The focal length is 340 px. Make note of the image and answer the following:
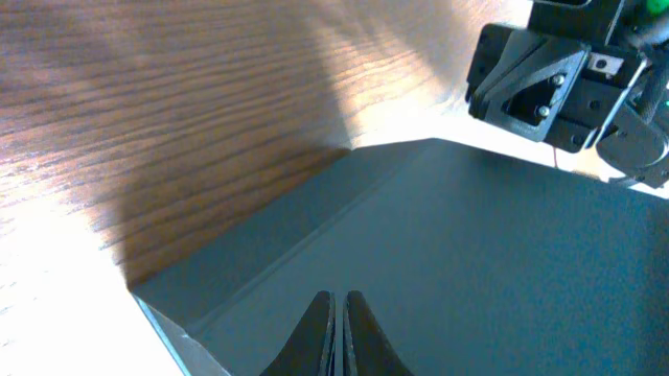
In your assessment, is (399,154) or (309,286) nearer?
(309,286)

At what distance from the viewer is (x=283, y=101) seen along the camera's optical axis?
0.818 ft

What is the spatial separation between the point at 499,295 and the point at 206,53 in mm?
204

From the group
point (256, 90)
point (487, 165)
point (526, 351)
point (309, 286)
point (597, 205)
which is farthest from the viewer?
point (256, 90)

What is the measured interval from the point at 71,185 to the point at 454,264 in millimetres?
180

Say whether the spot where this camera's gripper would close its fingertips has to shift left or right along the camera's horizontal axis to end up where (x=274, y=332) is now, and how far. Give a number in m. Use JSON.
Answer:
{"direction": "left", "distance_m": 0.022}

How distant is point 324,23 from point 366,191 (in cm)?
16.2

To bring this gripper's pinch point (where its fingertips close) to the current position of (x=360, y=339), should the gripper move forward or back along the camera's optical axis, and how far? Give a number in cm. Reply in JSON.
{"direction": "back", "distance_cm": 3.0}

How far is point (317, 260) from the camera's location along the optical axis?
0.154m

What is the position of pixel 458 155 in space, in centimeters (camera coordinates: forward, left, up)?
(22.2, -7.9, 2.2)

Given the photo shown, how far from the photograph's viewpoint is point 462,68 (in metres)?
0.467

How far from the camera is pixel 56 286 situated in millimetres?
156

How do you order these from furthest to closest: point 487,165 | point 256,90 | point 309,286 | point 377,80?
1. point 377,80
2. point 256,90
3. point 487,165
4. point 309,286

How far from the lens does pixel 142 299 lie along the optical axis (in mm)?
165

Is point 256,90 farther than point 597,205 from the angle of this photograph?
Yes

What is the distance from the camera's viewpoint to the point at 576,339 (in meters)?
0.109

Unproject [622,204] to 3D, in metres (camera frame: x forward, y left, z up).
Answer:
(0.162, -0.138, -0.007)

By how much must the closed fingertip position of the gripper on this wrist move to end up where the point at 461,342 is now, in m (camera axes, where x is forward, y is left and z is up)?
(0.016, -0.042, -0.017)

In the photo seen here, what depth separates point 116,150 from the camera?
0.569 feet

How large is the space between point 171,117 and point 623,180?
0.341 m

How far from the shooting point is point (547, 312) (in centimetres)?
11.8

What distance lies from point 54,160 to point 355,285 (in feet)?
0.490

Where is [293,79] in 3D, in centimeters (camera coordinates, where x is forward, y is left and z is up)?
(25.6, 3.3, 8.3)

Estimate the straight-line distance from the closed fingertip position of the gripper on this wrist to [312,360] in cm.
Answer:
3.7

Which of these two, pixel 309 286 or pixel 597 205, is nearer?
pixel 309 286

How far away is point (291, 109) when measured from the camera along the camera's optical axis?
254 millimetres

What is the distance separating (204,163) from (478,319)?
169mm
